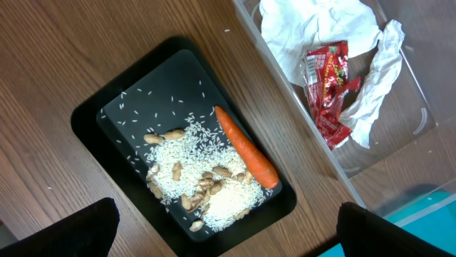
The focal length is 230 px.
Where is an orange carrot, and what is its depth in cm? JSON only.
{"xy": [246, 146], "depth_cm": 31.4}
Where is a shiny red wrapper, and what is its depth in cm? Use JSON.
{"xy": [329, 86], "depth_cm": 29.4}
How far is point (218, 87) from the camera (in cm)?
31.5
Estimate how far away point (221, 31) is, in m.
0.302
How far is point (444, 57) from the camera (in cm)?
31.2
